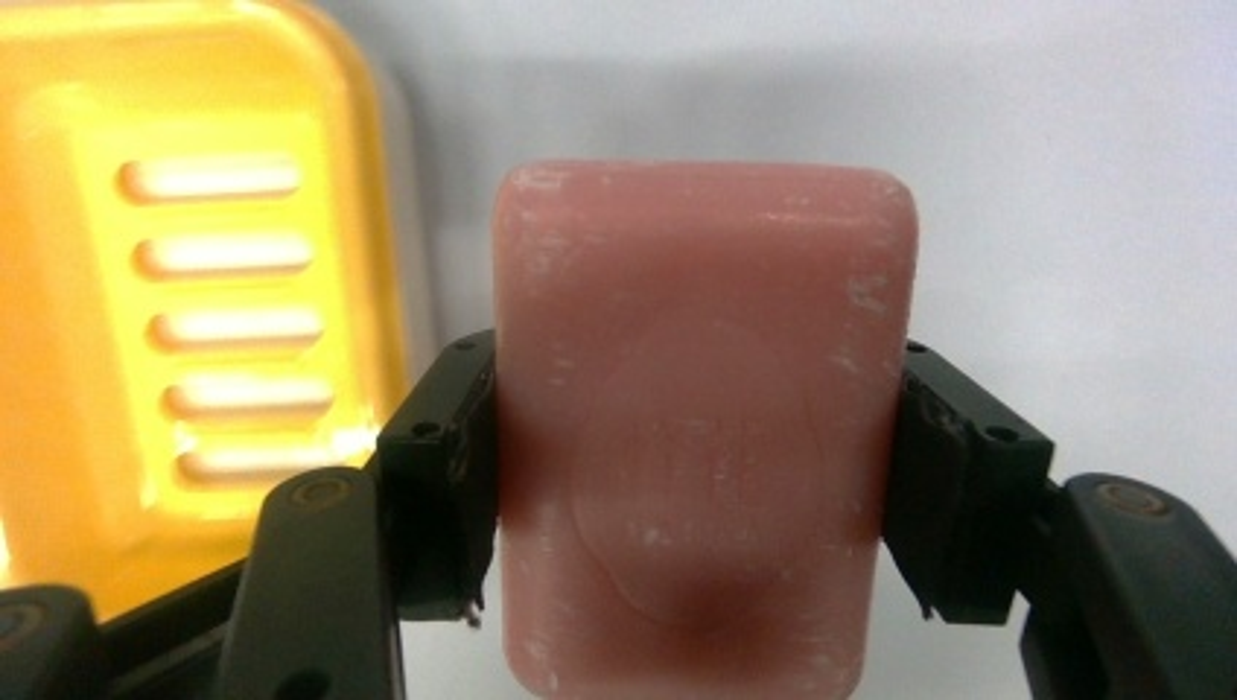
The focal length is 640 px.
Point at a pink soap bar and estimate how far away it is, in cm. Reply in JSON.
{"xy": [701, 281], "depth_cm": 7.4}
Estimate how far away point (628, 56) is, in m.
0.14
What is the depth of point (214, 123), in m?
0.13
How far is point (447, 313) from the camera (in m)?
0.15
